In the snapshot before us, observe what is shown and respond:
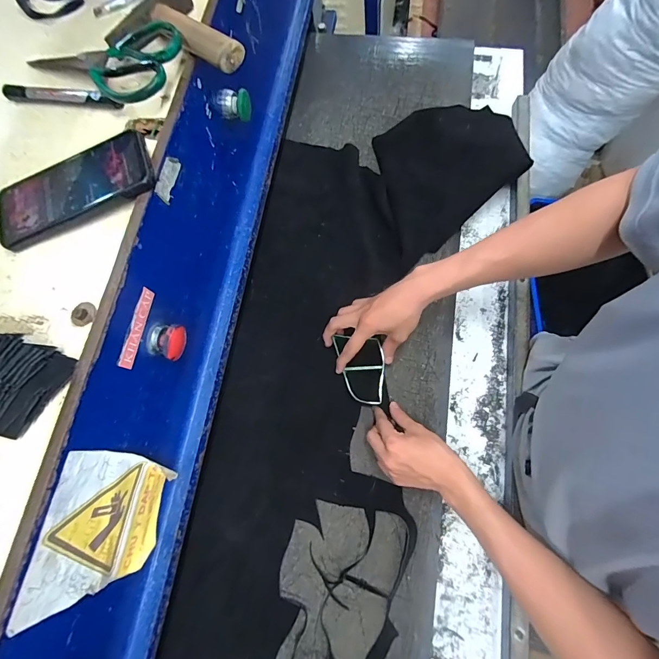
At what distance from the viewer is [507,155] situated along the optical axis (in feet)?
2.04

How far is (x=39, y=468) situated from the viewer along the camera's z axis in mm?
287

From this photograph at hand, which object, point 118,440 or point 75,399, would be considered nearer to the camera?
point 75,399

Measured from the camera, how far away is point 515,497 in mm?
516

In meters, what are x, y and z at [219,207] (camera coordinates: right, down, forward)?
(-0.151, -0.167, 0.490)

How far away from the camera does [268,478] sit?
1.697 feet

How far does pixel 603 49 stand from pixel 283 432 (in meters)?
1.55

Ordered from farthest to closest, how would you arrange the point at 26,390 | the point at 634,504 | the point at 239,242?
the point at 239,242 > the point at 26,390 > the point at 634,504

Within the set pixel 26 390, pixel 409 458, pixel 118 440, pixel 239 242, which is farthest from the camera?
pixel 239 242

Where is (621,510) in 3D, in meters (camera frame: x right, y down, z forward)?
(0.221, 0.137, 0.271)

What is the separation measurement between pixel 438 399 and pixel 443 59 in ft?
2.36

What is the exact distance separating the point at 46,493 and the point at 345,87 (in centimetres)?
82.6

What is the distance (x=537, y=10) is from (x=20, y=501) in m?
2.82

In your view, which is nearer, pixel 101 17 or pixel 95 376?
pixel 95 376

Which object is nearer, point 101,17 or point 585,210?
point 585,210

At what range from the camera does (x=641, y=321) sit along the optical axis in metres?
0.28

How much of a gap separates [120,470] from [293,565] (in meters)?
0.29

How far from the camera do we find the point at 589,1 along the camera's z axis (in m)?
1.85

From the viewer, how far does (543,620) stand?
1.087ft

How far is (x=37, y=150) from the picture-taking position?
38.6 cm

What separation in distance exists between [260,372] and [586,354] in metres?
0.42

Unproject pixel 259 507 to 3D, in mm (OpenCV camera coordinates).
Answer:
(-100, 254, 510)

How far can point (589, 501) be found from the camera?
307 millimetres
